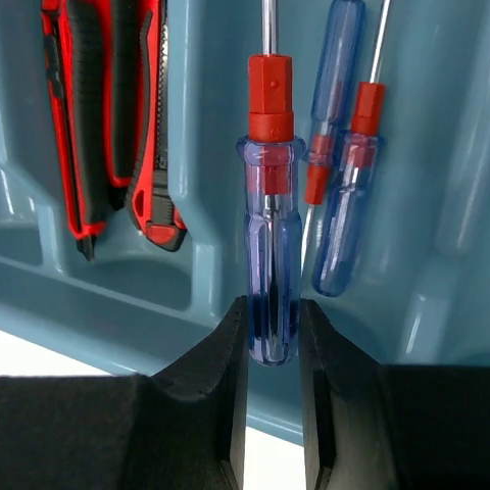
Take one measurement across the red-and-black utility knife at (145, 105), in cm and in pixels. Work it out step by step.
Physical span: about 12.1 cm
Edges: (139, 29), (158, 245)
Span in pixels = sqrt((158 - 139)^2 + (245 - 29)^2) = 217 px
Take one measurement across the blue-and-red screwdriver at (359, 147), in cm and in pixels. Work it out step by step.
Physical span: about 1.8 cm
Edges: (343, 144), (377, 152)
Span in pixels = sqrt((377 - 343)^2 + (152 - 144)^2) = 35 px
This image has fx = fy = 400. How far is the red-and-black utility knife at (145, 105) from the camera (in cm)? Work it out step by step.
Depth = focal length * physical span / span in pixels = 400 * 12.1 / 217 = 22.3 cm
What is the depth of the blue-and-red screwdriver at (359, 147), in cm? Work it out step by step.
Depth = focal length * physical span / span in pixels = 400 * 1.8 / 35 = 20.6 cm
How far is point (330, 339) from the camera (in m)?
0.103
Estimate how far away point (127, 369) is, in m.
0.213
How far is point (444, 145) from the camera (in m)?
0.199
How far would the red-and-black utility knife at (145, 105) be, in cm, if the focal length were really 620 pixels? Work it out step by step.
Depth = focal length * physical span / span in pixels = 620 * 12.1 / 217 = 34.6 cm
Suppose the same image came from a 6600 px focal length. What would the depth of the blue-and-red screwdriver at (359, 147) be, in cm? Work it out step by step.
Depth = focal length * physical span / span in pixels = 6600 * 1.8 / 35 = 339.4 cm
